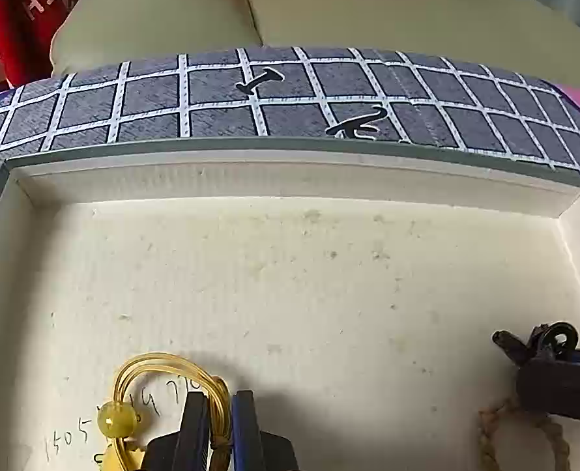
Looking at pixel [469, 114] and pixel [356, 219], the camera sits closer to pixel [356, 219].
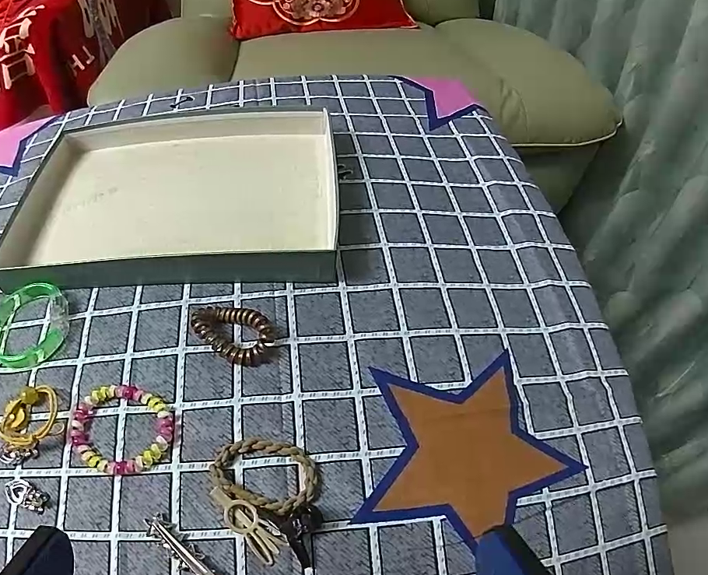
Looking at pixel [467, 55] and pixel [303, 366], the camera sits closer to pixel [303, 366].
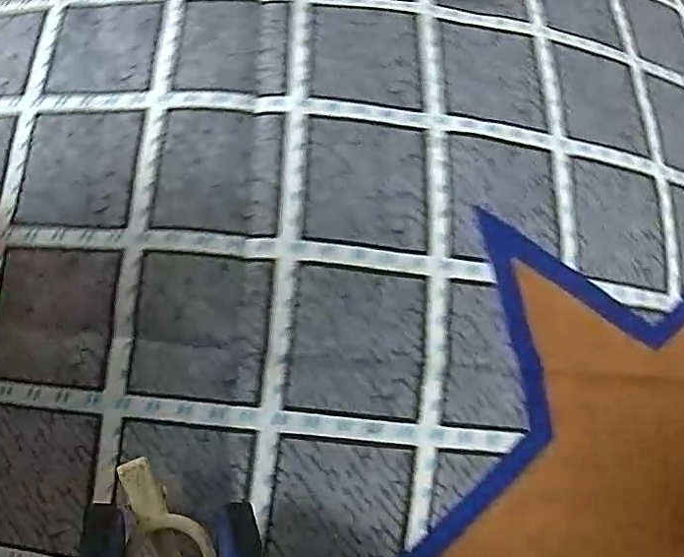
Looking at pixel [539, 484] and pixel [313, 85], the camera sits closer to pixel [539, 484].
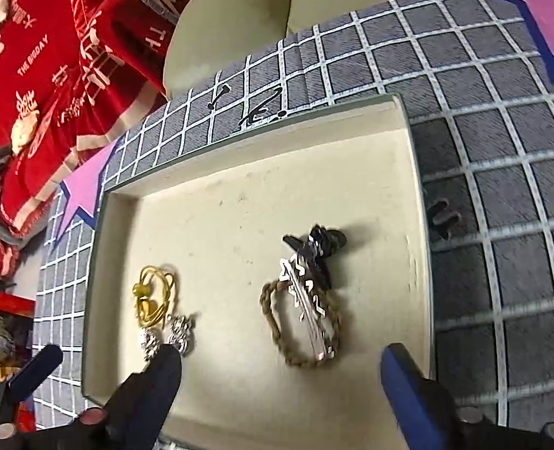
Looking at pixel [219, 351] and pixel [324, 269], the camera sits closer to pixel [324, 269].
